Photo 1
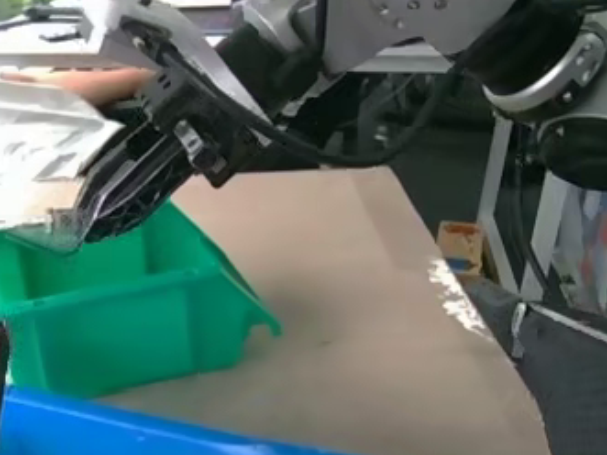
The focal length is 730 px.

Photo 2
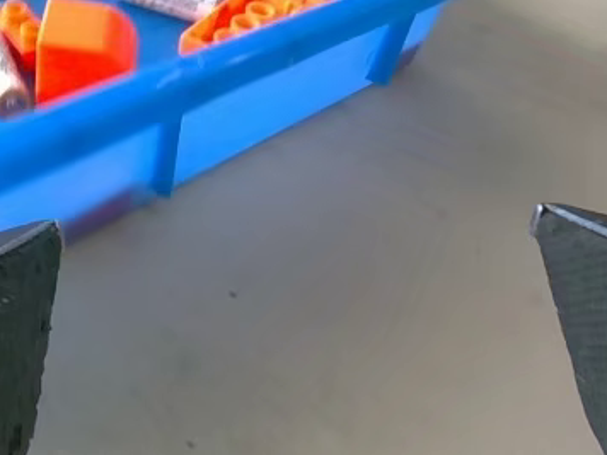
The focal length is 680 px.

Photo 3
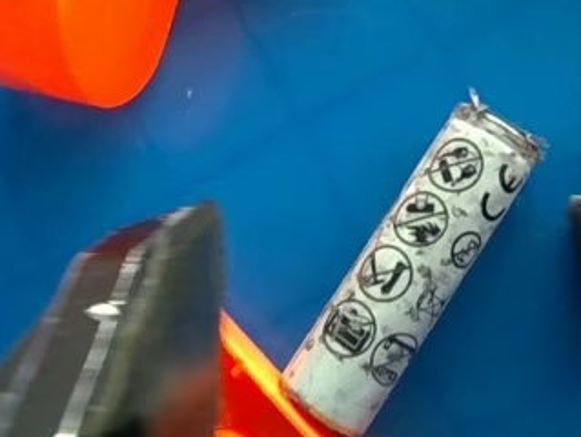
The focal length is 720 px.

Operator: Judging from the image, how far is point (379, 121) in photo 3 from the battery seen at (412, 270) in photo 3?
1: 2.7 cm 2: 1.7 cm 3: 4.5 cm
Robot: 1
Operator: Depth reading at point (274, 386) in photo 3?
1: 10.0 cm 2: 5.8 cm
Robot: 1
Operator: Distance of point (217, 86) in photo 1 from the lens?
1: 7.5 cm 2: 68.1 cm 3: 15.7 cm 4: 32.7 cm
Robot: 4
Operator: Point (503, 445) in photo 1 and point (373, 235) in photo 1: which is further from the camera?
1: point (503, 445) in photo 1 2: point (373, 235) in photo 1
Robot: 2
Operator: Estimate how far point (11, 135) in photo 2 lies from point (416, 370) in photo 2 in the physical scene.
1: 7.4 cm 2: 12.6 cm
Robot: 2
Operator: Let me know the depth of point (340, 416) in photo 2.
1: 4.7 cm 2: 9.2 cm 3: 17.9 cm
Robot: 3
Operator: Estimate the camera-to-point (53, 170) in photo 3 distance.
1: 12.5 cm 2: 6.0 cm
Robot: 1
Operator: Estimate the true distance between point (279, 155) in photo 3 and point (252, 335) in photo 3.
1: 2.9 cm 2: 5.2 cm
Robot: 1
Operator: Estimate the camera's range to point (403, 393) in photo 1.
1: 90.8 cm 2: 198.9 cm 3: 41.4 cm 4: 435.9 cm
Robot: 3
